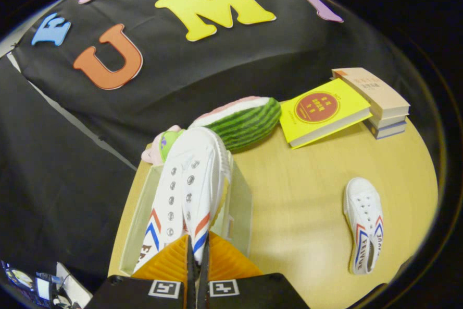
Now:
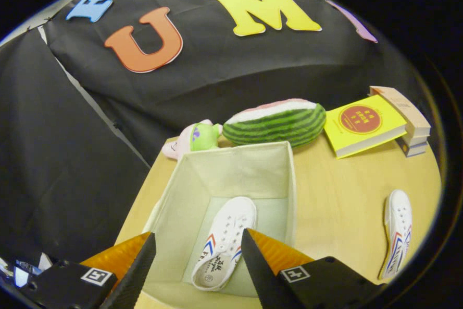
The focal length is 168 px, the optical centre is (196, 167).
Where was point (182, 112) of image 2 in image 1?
[155, 119]
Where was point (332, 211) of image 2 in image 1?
[285, 200]
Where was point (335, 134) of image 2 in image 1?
[289, 126]
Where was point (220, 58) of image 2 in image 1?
[178, 66]
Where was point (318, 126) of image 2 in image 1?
[270, 121]
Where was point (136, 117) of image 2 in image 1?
[116, 128]
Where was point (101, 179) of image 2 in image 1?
[96, 188]
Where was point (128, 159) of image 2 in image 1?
[116, 167]
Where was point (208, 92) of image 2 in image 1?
[173, 98]
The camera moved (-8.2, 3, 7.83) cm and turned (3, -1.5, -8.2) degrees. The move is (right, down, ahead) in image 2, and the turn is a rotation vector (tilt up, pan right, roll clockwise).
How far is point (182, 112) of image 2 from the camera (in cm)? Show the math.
In image 1: (155, 119)
Lens distortion: too large to triangulate
Depth ≈ 72.7 cm
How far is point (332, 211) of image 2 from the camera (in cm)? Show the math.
In image 1: (285, 200)
Lens distortion: too large to triangulate
Depth ≈ 24.5 cm
